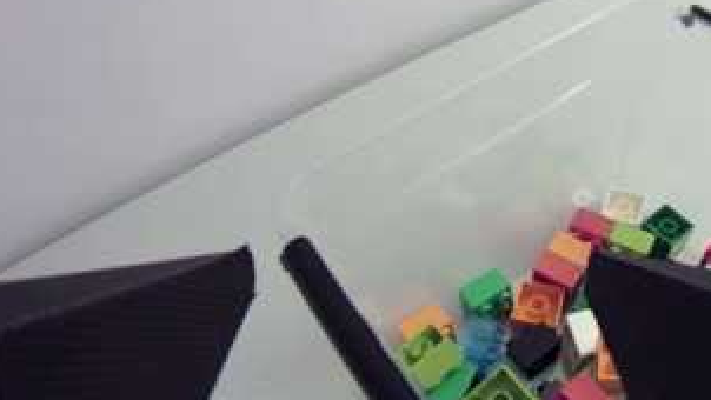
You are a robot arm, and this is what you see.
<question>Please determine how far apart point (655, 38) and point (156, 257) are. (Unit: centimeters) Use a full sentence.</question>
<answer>The segment joining point (655, 38) and point (156, 257) has a length of 45.5 cm.</answer>
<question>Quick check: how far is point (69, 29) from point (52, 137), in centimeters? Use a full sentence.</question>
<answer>distance from point (69, 29) to point (52, 137) is roughly 11.3 cm</answer>
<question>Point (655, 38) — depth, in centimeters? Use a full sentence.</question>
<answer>Judging by eye, point (655, 38) is 30.2 cm from the camera.</answer>
